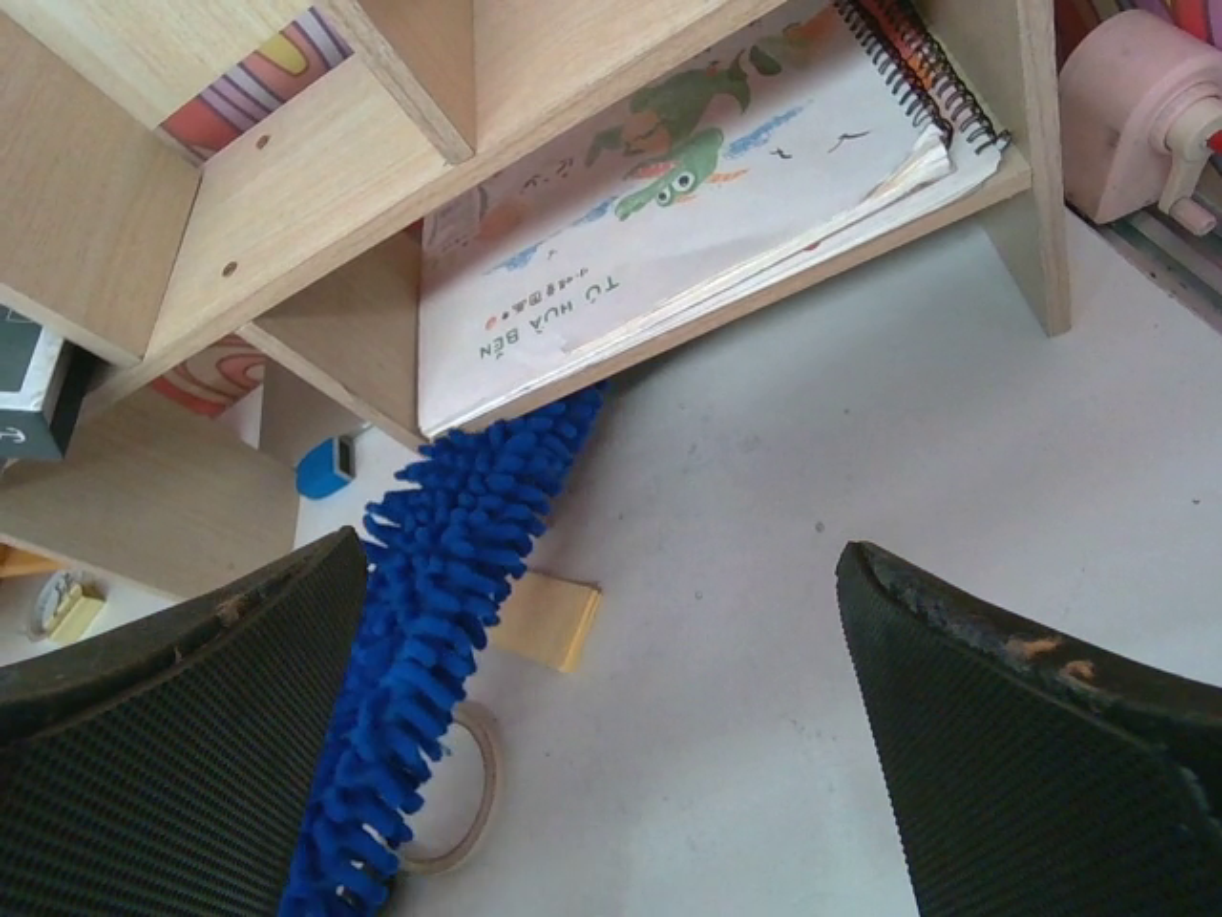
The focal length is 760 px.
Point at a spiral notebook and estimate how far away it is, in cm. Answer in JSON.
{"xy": [821, 128], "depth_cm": 34.4}
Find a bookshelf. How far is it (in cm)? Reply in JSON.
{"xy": [273, 243], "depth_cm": 32.3}
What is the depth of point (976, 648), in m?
0.096
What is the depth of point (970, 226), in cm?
45.0
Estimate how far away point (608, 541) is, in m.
0.478
